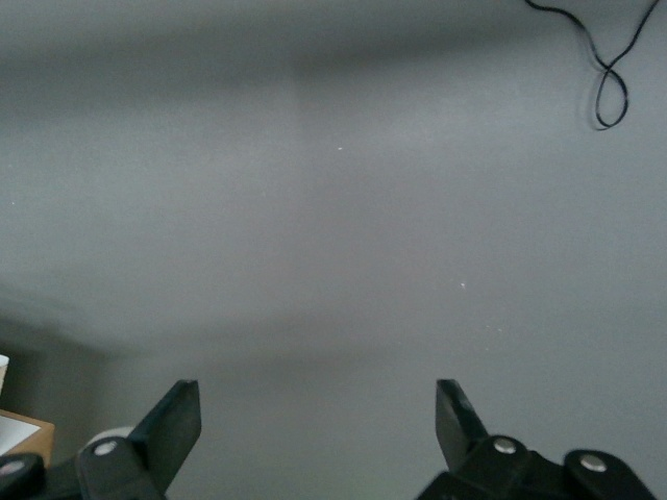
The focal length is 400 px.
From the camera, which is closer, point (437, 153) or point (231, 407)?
point (437, 153)

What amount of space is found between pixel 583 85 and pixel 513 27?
11.8cm

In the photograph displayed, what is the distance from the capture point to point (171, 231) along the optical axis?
59.5cm

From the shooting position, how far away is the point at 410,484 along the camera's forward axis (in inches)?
24.61

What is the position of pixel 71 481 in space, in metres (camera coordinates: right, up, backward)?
(-0.067, -0.058, -0.101)

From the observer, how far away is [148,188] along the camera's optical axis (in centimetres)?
58.8

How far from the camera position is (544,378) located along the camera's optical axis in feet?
1.905

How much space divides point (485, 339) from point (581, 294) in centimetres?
14.5

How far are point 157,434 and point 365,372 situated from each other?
51.0 centimetres

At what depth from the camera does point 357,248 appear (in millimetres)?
575

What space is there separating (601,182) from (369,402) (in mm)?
449

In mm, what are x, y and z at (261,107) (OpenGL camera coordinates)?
(-104, 199, -556)

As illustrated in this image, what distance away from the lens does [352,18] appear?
528mm

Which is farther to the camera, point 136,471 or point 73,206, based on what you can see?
point 73,206

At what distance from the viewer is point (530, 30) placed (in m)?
0.512

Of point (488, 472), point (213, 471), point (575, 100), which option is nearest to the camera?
point (488, 472)

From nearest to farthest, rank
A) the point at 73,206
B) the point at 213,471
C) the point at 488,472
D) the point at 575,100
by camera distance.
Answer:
the point at 488,472
the point at 575,100
the point at 73,206
the point at 213,471

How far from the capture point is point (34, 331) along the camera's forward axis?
0.641 meters

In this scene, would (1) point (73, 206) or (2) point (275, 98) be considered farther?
(1) point (73, 206)

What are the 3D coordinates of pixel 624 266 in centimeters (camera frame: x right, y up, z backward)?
(39.5, -2.0, -54.7)

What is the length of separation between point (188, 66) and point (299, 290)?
0.351 metres

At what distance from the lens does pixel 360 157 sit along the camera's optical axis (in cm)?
55.5

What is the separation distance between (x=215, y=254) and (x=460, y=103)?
0.402 metres
